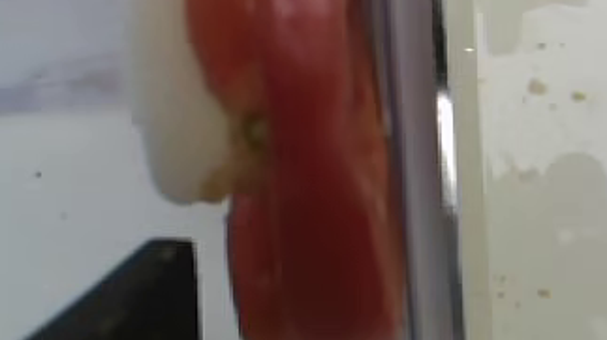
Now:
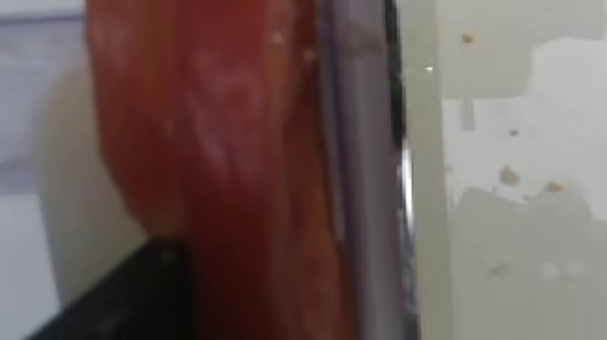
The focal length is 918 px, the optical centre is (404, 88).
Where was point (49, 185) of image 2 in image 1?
[143, 65]
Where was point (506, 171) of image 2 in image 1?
[534, 82]
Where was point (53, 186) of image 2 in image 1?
[146, 66]
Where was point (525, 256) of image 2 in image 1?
[552, 161]
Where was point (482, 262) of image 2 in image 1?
[512, 167]
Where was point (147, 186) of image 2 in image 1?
[229, 64]
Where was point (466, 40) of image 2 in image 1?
out of view
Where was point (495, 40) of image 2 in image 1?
out of view
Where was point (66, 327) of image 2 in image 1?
on the gripper
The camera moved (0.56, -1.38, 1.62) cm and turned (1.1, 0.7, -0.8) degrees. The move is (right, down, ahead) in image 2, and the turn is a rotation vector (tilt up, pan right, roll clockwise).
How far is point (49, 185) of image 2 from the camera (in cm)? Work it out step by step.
Match in image 1: (143, 65)
Lens distortion: small
Corrected for the turn = (143, 65) rotated by (-1.1, -0.7, 0.8) degrees = (131, 79)
Disparity in y = 79 − 185 = -106 px
Pixels from centre = 79 − 88 = -9 px
Depth = (focal length × move down − pixels from centre × move ahead) ÷ disparity = (918 × (-1.38) − (-9) × 1.62) ÷ (-106) = (-1266.84 − (-14.58)) ÷ (-106) = -1252.26 ÷ (-106) = 11.8 cm
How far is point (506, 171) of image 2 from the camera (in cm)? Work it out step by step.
Match in image 1: (534, 82)
Lens distortion: small
Corrected for the turn = (534, 82) rotated by (-1.1, -0.7, 0.8) degrees = (523, 101)
Disparity in y = 101 − 171 = -70 px
Pixels from centre = 101 − 88 = 13 px
Depth = (focal length × move down − pixels from centre × move ahead) ÷ disparity = (918 × (-1.38) − 13 × 1.62) ÷ (-70) = (-1266.84 − 21.06) ÷ (-70) = -1287.9 ÷ (-70) = 18.4 cm
